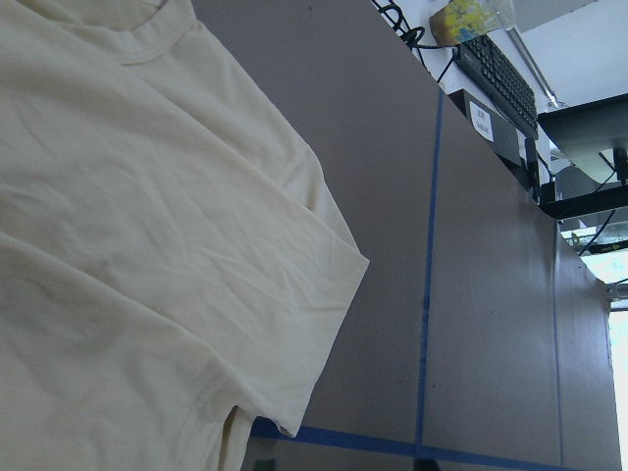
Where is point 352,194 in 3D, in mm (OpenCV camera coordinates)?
(36, -41, 434)

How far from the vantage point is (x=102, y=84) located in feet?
0.84

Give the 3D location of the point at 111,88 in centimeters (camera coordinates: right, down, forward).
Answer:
(-11.6, -8.6, 26.1)

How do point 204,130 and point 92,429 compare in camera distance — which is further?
point 204,130

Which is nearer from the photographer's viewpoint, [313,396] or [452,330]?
[313,396]

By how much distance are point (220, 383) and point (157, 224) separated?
0.10 metres

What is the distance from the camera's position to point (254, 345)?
0.995ft

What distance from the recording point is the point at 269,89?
36.8 cm

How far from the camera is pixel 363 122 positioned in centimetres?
47.4

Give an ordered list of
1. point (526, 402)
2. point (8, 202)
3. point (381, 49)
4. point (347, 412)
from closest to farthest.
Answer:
1. point (8, 202)
2. point (347, 412)
3. point (381, 49)
4. point (526, 402)

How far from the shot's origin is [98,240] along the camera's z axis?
0.24m

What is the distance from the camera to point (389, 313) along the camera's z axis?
17.66 inches

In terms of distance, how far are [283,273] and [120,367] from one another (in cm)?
13.4

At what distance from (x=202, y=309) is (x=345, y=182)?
204mm

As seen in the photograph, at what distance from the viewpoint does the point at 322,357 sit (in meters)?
0.36

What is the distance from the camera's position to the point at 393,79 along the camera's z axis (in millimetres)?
545

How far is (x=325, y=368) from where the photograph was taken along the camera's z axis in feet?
1.19

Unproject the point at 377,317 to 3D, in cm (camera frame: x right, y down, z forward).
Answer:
(5.9, 7.5, 43.1)

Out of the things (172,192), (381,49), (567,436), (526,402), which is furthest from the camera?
(567,436)

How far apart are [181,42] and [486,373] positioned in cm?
53.5

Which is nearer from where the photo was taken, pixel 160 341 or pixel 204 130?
pixel 160 341

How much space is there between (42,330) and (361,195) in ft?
0.99

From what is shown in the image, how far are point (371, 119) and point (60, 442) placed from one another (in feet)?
1.30
